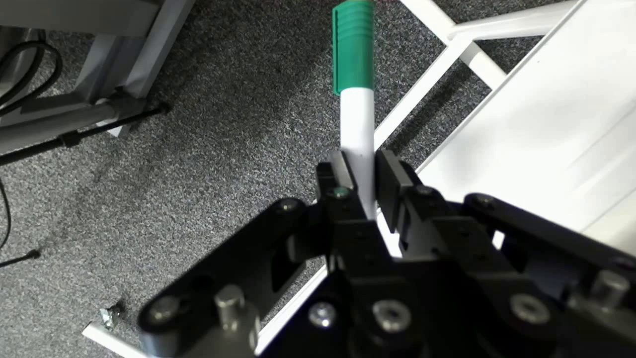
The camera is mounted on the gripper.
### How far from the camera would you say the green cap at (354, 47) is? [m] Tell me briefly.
Looks like 0.168 m.

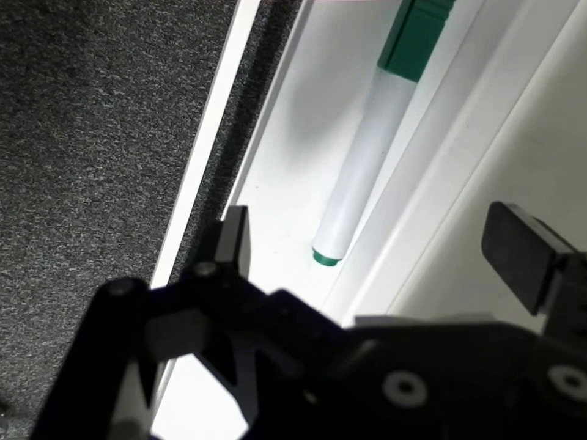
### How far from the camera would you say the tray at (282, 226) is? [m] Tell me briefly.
Looks like 0.199 m.

